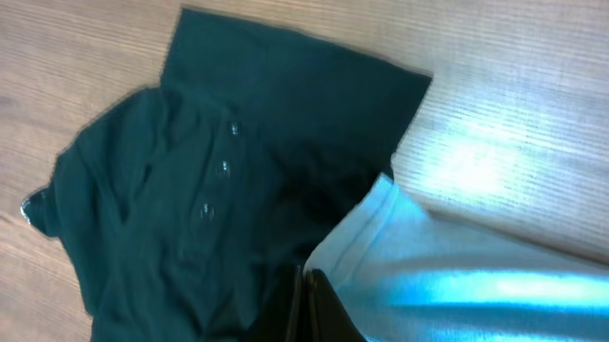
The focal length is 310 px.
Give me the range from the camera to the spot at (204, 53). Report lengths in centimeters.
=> About 25.3 cm
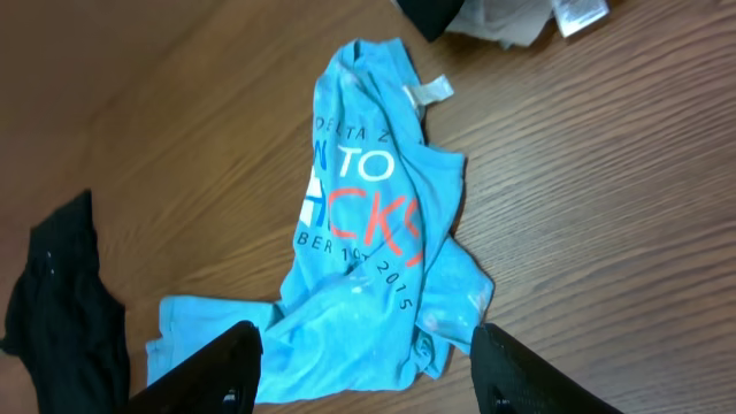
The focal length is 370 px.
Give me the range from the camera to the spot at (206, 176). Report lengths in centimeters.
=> About 55.0 cm
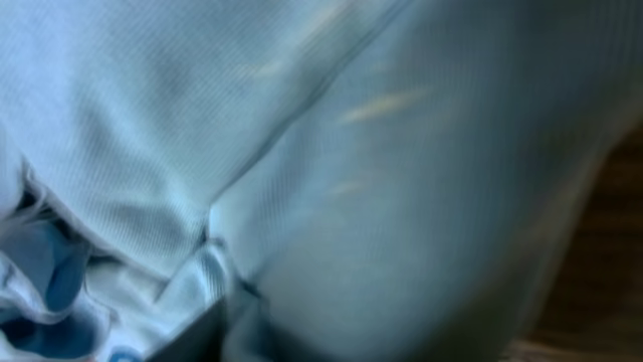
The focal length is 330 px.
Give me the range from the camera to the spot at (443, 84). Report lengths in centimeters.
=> About 7.0 cm
